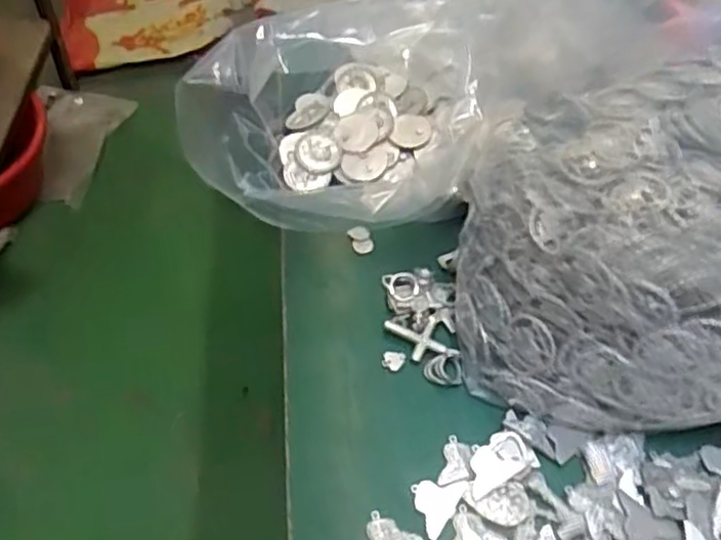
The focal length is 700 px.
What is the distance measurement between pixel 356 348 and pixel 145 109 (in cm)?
128.6

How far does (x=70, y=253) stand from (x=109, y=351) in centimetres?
22.9

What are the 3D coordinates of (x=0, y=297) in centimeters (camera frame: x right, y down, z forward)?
(-68.7, 5.1, 132.8)

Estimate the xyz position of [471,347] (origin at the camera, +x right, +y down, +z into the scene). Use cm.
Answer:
(7.0, 4.9, 45.0)

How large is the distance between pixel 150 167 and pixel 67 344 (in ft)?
1.315

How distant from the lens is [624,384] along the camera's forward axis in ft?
1.290

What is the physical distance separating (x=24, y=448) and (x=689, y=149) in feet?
3.742

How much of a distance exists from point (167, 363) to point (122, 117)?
65.5 cm

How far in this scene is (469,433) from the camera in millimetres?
432

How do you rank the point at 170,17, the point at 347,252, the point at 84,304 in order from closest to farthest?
the point at 347,252 → the point at 84,304 → the point at 170,17

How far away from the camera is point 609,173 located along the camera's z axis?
1.271ft

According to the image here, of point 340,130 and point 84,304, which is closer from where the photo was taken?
point 340,130

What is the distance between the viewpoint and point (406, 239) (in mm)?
522

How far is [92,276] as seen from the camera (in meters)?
1.344

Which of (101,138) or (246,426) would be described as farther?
(101,138)

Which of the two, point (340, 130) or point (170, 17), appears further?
point (170, 17)

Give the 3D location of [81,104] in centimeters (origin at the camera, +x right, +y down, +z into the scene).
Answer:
(-64.5, -38.2, 159.7)

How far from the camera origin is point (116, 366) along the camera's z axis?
125.8 centimetres

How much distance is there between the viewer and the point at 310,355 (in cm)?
46.4

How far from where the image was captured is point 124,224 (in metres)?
1.381

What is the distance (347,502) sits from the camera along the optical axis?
1.314ft

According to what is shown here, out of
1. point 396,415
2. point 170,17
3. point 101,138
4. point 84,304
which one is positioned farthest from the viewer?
point 170,17

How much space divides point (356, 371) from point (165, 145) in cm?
114.4
